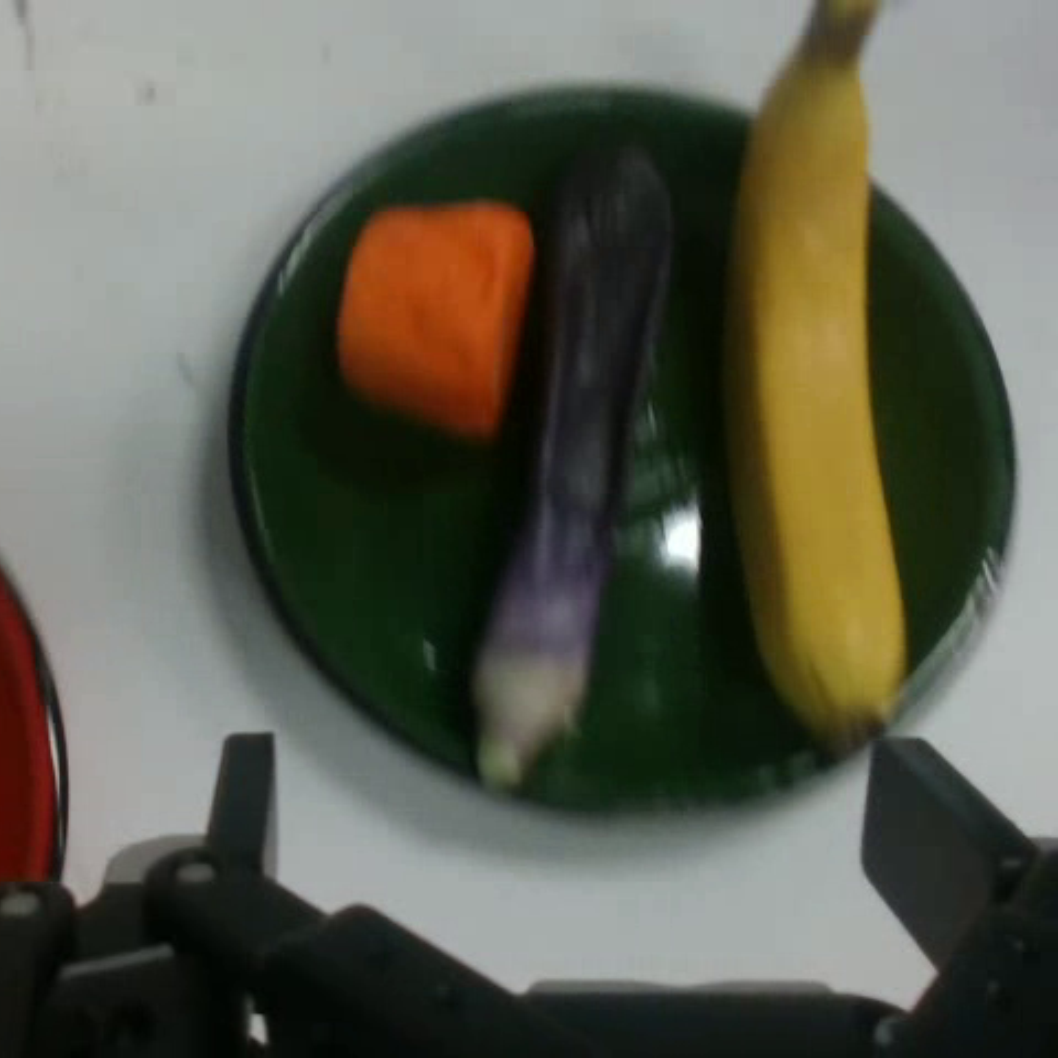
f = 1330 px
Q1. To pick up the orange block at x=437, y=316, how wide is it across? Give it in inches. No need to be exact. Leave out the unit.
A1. 2

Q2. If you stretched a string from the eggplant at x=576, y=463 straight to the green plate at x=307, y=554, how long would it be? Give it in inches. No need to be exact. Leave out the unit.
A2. 3

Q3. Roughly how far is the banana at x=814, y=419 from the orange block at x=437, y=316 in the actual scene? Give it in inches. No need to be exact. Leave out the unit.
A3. 4

